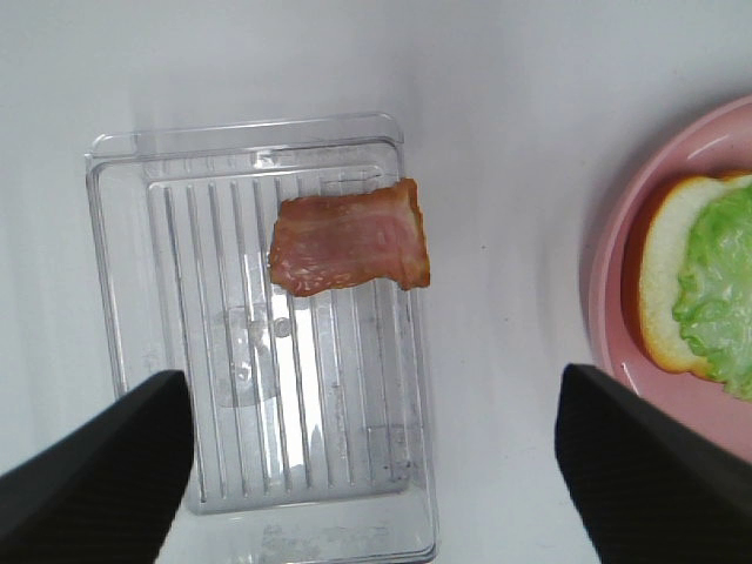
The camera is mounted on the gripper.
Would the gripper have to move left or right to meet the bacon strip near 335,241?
Relative to my fingers, the bacon strip near 335,241 is on my left.
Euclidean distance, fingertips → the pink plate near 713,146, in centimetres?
The pink plate near 713,146 sits 25.5 centimetres from the gripper's fingertips.
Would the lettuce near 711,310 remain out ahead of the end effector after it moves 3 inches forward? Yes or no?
yes
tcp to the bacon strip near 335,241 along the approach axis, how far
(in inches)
In the gripper's forward direction, the gap from the tips to the bacon strip near 335,241 measures 6.7 inches.
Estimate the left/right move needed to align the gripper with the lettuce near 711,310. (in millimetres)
The off-center distance of the lettuce near 711,310 from the gripper centerline is 161 millimetres to the right.
